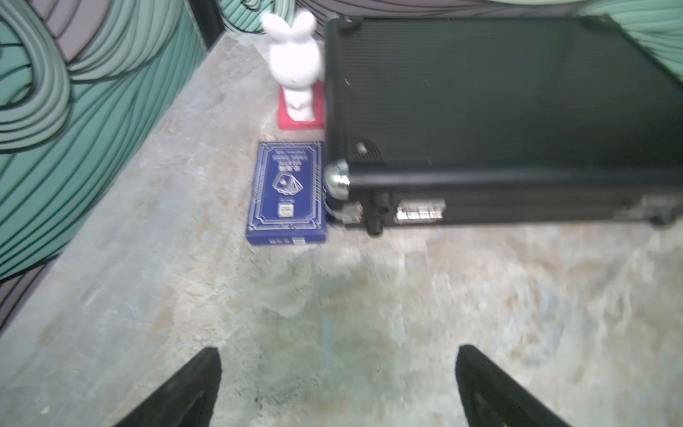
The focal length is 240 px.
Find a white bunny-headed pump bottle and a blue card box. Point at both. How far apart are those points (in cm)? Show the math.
White bunny-headed pump bottle: at (295, 62), depth ≈ 19.2 cm
Blue card box: at (287, 191), depth ≈ 19.9 cm
Offset in the image plane ≈ 9.7 cm
Depth offset = 19.9 − 19.2 = 0.7 cm
Straight-line distance = √(offset in the image plane² + depth offset²) = √(9.7² + 0.7²) = 9.7 cm
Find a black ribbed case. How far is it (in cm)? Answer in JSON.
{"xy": [499, 104], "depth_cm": 17.7}
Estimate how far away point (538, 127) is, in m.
0.166
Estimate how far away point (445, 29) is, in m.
0.227
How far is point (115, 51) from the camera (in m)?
0.257
